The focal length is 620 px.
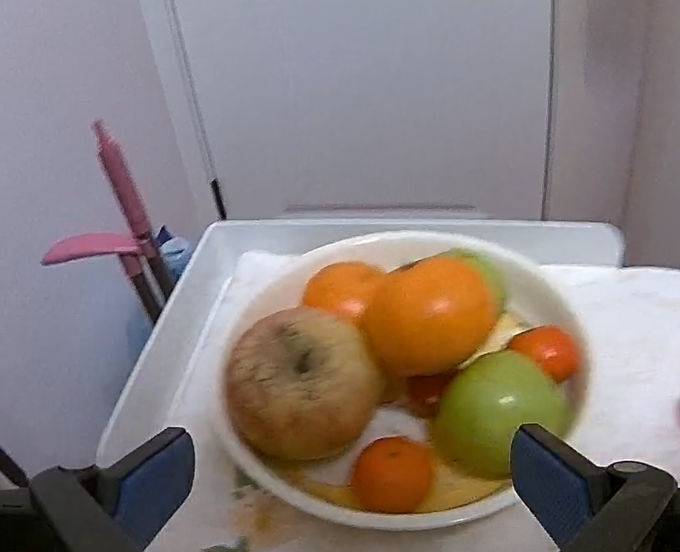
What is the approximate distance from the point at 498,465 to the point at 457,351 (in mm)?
54

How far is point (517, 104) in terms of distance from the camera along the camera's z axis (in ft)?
3.992

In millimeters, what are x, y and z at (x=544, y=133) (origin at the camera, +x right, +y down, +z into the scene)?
(431, -304, 1249)

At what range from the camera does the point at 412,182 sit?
4.537 feet

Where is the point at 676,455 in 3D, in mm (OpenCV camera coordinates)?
(172, 91, 276)

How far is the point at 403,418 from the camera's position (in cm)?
31.4

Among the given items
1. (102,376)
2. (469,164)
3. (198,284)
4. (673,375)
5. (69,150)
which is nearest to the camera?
(673,375)

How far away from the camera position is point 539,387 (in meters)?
0.263

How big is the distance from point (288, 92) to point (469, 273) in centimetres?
109.1

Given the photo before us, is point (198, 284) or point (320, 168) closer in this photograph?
point (198, 284)

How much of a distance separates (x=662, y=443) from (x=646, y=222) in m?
1.023

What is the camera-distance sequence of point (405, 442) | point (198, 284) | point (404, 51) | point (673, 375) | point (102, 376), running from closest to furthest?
point (405, 442), point (673, 375), point (198, 284), point (102, 376), point (404, 51)

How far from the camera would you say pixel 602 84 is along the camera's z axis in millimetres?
1149

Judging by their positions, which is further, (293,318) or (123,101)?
(123,101)

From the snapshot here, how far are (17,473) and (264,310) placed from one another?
0.358m

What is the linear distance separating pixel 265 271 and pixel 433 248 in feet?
0.367

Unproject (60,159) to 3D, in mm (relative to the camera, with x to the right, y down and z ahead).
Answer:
(-465, -196, 954)

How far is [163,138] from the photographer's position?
4.318 ft

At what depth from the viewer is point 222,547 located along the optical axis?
0.877ft

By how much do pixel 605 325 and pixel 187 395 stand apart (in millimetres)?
248

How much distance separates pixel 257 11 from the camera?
3.847ft

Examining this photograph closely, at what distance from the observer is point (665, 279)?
1.219 feet
